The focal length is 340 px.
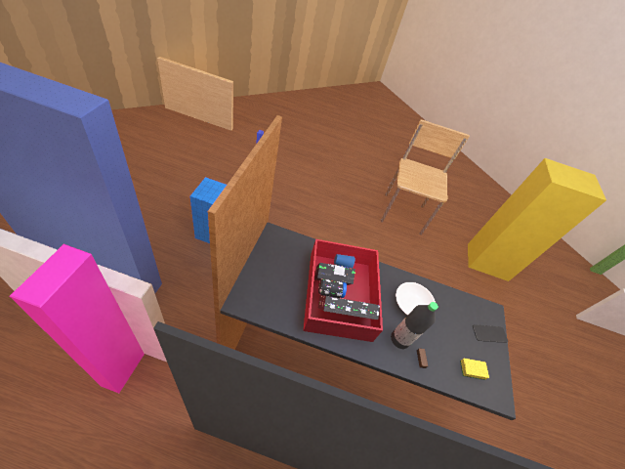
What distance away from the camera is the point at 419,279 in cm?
167.8

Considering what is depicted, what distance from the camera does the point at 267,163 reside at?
1300 millimetres

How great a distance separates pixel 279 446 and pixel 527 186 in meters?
2.38

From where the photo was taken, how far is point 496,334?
1552mm

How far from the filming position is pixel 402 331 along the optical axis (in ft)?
4.43

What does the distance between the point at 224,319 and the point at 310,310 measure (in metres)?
0.44

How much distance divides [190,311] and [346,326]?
134.1cm

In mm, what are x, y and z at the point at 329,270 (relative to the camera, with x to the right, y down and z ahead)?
(75, 156, 1475)

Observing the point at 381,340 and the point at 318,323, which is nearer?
the point at 318,323

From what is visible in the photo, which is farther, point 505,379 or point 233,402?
point 505,379

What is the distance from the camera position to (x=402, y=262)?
288.9cm

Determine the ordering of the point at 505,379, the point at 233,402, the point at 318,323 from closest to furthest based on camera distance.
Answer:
the point at 233,402
the point at 318,323
the point at 505,379

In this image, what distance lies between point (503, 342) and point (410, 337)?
528 mm

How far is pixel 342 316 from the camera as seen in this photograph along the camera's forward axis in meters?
1.47

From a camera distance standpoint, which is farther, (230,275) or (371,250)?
(371,250)

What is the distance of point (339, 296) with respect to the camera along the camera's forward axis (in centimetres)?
142.1

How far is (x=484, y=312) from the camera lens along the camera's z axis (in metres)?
1.63

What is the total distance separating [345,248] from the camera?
1585mm

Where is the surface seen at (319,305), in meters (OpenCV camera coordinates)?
(0.031, 0.300, 1.430)

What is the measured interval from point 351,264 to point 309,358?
97.7 centimetres

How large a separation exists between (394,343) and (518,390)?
1.56 m

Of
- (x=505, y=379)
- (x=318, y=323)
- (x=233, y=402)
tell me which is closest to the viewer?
(x=233, y=402)

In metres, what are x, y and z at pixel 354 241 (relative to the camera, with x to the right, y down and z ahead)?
(0.369, 0.064, 2.932)
